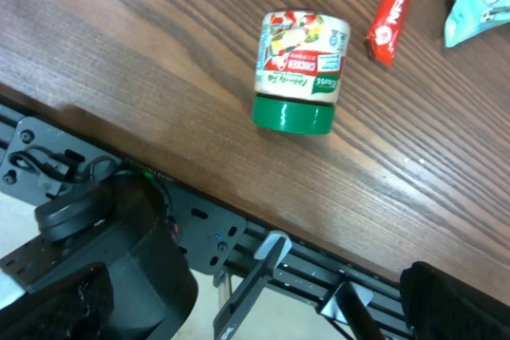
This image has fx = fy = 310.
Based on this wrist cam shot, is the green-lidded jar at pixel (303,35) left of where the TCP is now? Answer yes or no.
No.

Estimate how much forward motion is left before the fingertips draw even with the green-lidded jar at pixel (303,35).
0.157 meters.

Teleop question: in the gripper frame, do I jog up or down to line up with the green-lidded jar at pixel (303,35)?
Up.

